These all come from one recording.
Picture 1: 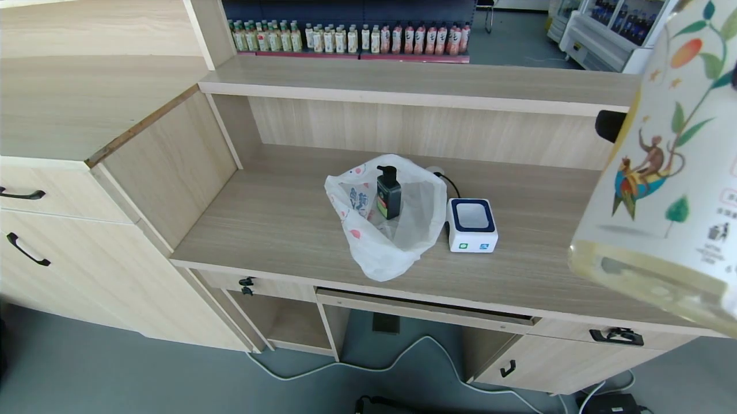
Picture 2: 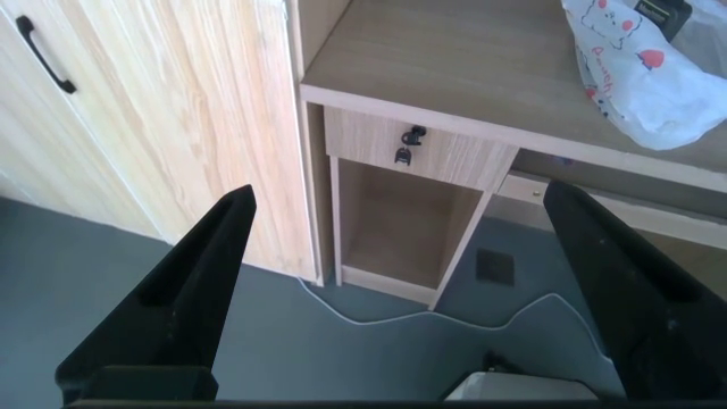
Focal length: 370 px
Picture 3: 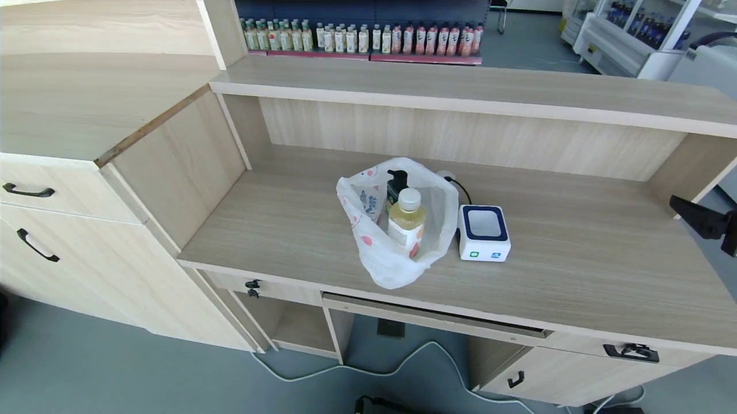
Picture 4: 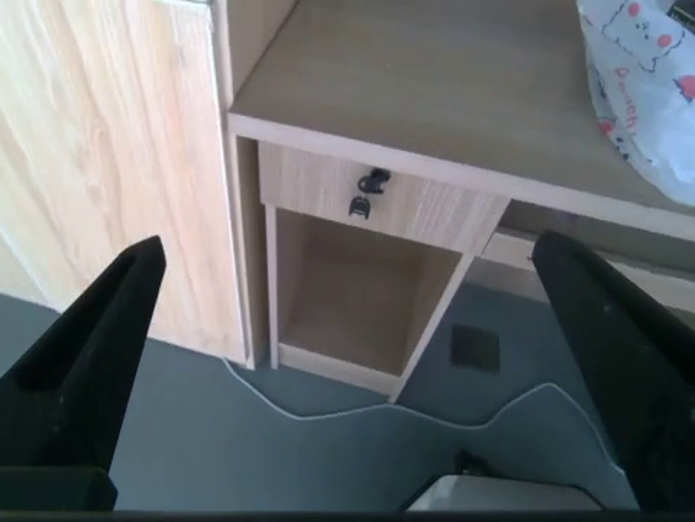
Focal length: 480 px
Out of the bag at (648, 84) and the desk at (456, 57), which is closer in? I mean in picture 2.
The bag
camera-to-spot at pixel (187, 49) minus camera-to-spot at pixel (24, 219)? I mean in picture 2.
-24.8 in
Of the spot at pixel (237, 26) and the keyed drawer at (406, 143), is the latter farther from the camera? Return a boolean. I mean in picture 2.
True
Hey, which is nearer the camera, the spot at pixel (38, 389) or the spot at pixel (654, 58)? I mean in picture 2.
The spot at pixel (654, 58)
